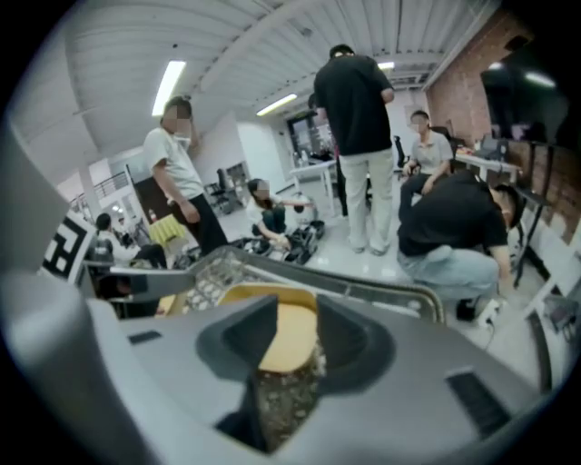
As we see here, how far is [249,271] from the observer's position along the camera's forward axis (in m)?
0.336

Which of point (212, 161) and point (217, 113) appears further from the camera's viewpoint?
point (212, 161)

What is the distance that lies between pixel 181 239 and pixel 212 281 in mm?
2783

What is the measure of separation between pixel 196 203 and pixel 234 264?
71.9 cm

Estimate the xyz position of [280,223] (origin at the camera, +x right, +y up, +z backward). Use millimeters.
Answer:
(-178, 54, -1696)

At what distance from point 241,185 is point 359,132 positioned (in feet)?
11.722

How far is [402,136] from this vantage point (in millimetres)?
2888

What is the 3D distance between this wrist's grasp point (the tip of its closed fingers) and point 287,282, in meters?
0.179

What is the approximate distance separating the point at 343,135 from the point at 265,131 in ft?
13.533

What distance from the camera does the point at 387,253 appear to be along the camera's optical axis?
104.4cm

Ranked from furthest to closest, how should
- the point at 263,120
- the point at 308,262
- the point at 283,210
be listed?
the point at 263,120 → the point at 283,210 → the point at 308,262

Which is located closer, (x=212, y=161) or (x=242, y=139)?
(x=242, y=139)

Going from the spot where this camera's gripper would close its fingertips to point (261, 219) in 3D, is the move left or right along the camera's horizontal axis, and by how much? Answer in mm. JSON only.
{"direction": "left", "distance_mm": 347}

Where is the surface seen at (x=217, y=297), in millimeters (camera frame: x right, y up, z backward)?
(-184, -164, -276)

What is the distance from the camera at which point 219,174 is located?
12.481 ft

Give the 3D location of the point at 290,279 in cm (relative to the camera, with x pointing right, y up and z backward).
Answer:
(-0.9, -10.9, -28.0)

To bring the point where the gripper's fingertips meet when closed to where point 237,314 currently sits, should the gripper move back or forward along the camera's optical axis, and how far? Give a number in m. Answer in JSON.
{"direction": "back", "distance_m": 0.037}

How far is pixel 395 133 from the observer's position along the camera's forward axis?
2945 mm

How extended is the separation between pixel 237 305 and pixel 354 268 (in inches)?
44.09

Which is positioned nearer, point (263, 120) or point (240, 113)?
point (240, 113)

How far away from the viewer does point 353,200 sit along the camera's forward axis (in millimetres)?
986

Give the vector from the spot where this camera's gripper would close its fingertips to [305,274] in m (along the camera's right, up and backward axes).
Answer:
(0.029, -0.046, -0.172)

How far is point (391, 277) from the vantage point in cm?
84.4

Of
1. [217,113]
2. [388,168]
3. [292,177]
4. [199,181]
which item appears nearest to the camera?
[388,168]

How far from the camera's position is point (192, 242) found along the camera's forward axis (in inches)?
91.33

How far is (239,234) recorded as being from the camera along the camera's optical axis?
219.0 centimetres

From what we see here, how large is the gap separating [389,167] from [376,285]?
0.892 metres
